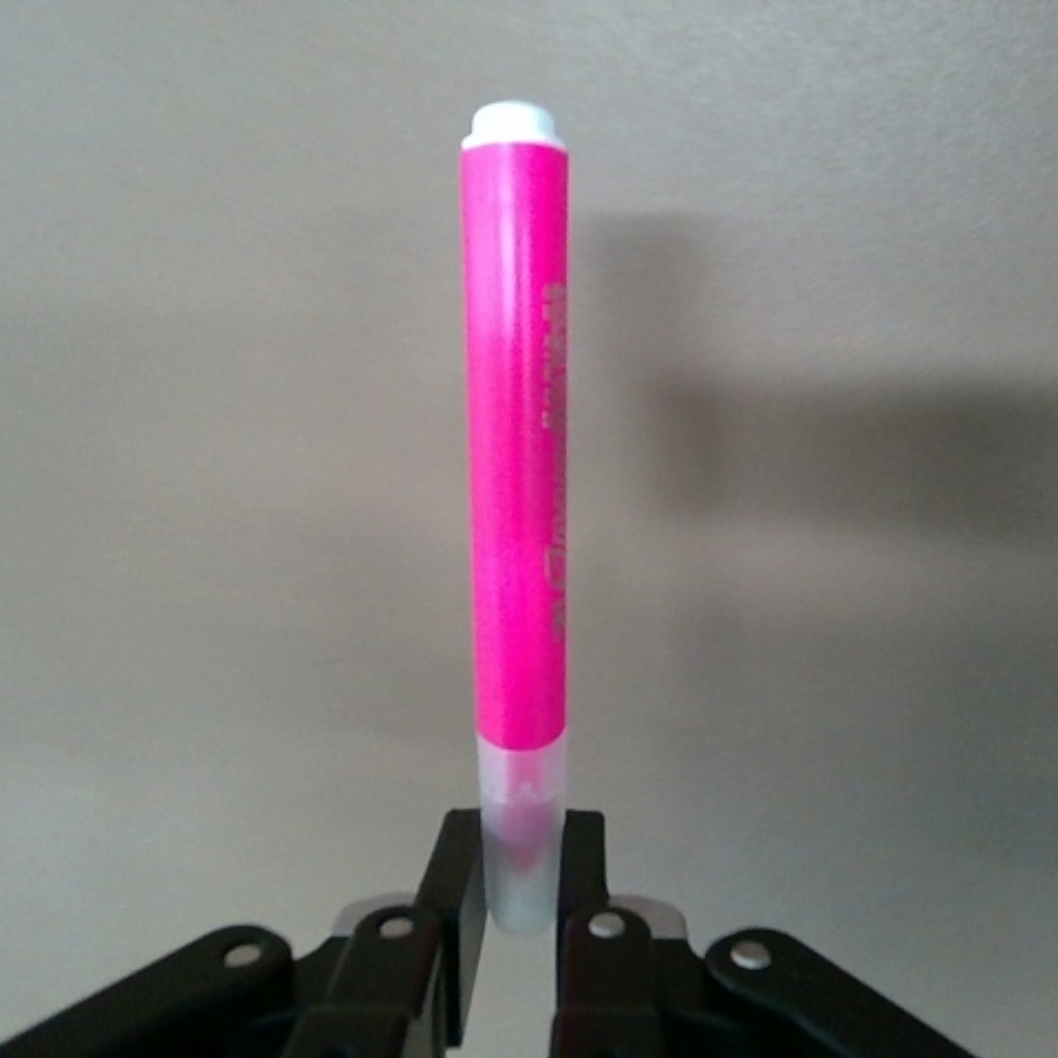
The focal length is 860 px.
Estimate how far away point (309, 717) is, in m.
0.24
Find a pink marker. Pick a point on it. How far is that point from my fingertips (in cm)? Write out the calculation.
Where the fingertips would meet: pixel (521, 861), depth ≈ 16.4 cm
Pink marker: pixel (512, 153), depth ≈ 10.2 cm
Ahead = object depth - fingertip depth = 10.2 - 16.4 = -6.2 cm
Right of the fingertips ≈ 0.3 cm
Down from the fingertips ≈ -10.9 cm
Distance = sqrt(ahead^2 + right^2 + down^2) = sqrt((-6.2)^2 + 0.3^2 + (-10.9)^2) = 12.5 cm
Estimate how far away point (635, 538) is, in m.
0.20
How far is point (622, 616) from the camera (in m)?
0.21
